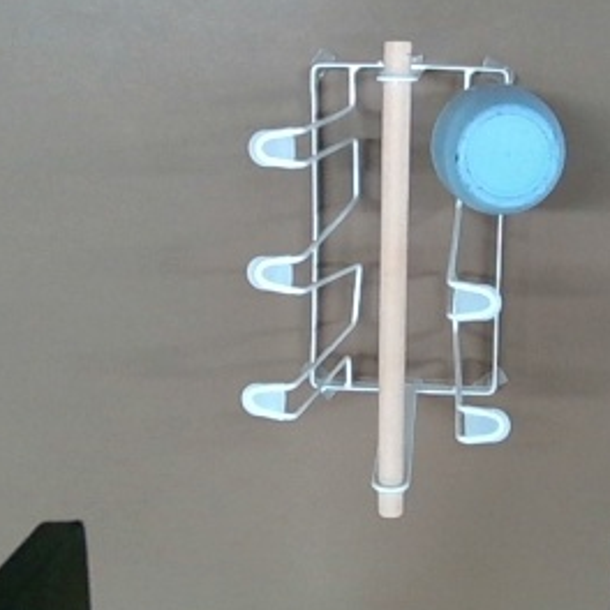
> Which side of the image, left or right, is nearer to the cup?
right
> Would pulling the cup to the right bring it closer to the centre of the photo?
no
